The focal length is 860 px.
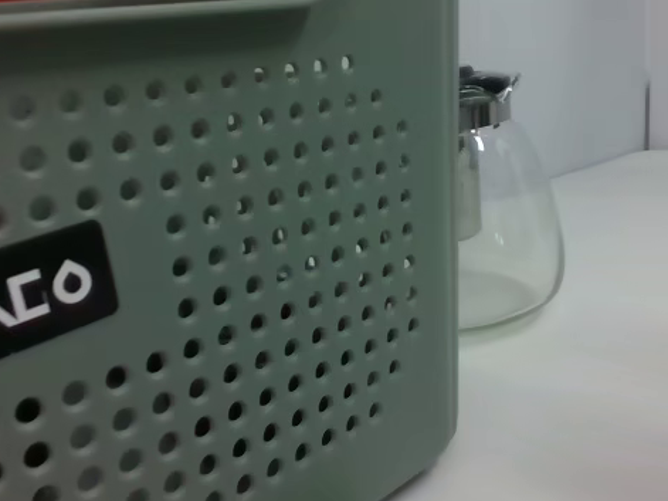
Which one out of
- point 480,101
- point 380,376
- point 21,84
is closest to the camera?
point 21,84

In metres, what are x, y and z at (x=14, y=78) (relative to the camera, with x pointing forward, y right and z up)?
(0.167, -0.062, 0.034)

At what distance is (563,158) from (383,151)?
0.532 meters

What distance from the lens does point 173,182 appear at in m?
0.197

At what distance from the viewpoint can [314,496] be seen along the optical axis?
0.246 meters

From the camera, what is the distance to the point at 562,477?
29.3cm

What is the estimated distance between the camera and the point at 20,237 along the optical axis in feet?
0.569

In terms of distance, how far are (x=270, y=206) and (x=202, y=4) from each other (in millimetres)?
54

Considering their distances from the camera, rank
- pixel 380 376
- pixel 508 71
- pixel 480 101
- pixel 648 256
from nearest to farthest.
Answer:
pixel 380 376 < pixel 480 101 < pixel 648 256 < pixel 508 71

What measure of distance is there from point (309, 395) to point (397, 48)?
100 mm

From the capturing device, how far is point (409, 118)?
0.827ft

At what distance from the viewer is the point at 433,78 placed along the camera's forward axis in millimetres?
257

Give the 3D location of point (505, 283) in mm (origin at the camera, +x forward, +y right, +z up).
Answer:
(442, 87, -16)

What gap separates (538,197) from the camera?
1.398ft

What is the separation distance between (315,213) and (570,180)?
538 mm

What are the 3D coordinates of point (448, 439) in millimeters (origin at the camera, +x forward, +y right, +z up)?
(296, 39, -64)

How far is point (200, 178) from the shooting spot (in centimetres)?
20.5

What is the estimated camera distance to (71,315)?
0.602ft

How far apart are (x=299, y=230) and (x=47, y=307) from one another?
0.072 meters

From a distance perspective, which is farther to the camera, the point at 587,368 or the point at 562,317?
the point at 562,317

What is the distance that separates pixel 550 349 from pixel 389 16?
208 millimetres

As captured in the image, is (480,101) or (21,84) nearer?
(21,84)

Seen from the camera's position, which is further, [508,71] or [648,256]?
[508,71]
